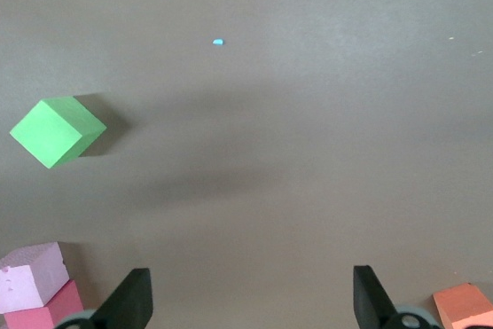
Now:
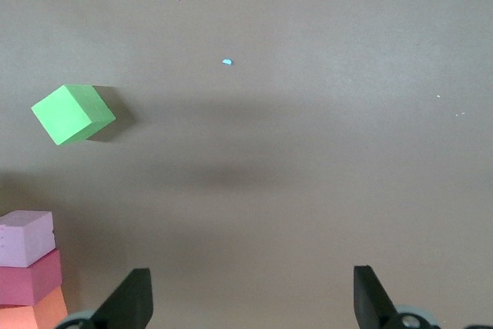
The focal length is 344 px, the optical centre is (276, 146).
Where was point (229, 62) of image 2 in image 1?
[220, 42]
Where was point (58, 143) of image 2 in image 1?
[48, 166]
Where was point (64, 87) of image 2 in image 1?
[42, 102]
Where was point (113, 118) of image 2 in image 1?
[104, 127]
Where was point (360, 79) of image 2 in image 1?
[365, 35]
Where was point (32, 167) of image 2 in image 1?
[25, 198]
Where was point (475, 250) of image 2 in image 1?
out of view
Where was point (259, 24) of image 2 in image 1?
out of view
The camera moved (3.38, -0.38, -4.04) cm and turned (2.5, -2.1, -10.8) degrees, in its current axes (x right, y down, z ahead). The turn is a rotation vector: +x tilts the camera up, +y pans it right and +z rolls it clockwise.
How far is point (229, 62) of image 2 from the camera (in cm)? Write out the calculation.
In image 1: (220, 42)
Lens distortion: small
With the camera's turn undone = (220, 42) rotated by (-2.5, 2.1, 10.8) degrees = (252, 51)
Shift in x = 252 − 229 = 23 px
Pixels from centre = 252 − 276 = -24 px
Depth = (focal length × move right − pixels from centre × move ahead) ÷ shift = (344 × 3.38 − (-24) × (-4.04)) ÷ 23 = (1162.72 − 96.96) ÷ 23 = 1065.76 ÷ 23 = 46.3 cm
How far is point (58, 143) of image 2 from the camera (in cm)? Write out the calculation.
In image 1: (48, 166)
Lens distortion: small
With the camera's turn undone = (48, 166) rotated by (-2.5, 2.1, 10.8) degrees = (64, 139)
Shift in x = 64 − 58 = 6 px, too small to triangulate
Depth ≈ 44.5 cm
